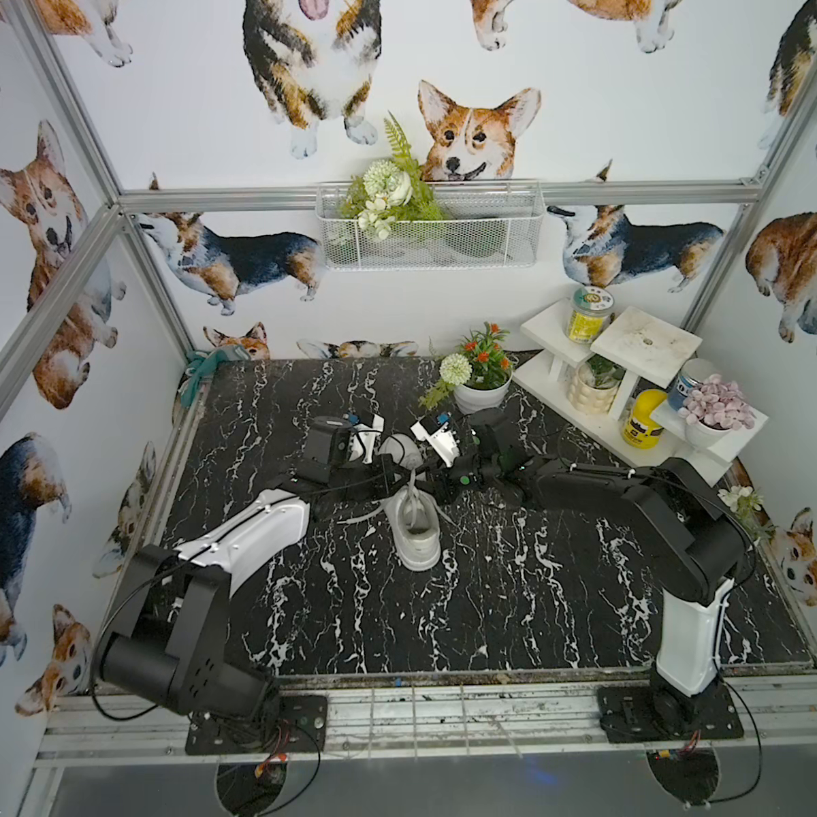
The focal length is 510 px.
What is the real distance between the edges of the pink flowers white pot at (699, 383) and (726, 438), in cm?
9.9
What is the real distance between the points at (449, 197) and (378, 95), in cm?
20.2
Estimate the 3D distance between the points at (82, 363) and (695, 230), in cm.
116.5
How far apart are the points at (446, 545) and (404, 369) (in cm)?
45.9
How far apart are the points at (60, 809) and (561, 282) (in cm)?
122.9
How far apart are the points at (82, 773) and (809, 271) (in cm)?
139.0
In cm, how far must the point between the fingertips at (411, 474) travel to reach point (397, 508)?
6.7
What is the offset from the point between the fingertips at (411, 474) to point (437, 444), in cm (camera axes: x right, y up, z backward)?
4.3, 5.6, 4.0
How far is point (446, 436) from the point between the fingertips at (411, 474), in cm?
9.6
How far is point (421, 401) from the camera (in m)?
1.036
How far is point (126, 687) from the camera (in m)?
0.446
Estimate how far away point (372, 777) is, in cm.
72.8
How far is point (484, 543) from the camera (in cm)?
93.9
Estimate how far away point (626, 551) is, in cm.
92.7
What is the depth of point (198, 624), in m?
0.438
